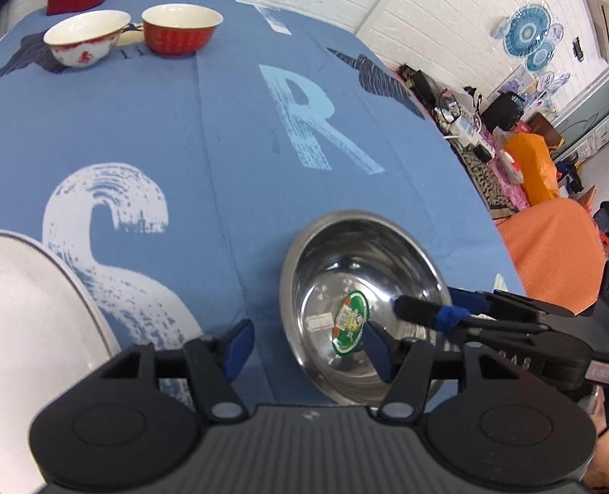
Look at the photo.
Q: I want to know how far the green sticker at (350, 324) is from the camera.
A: Estimated at 19.5cm.
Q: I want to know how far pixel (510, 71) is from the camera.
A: Estimated at 91.8cm.
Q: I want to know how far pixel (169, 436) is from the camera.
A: Estimated at 4.6cm.
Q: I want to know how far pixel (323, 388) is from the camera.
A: Estimated at 13.7cm.
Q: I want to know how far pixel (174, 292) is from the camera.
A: Estimated at 17.6cm.
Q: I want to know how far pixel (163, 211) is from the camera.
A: Estimated at 19.7cm.
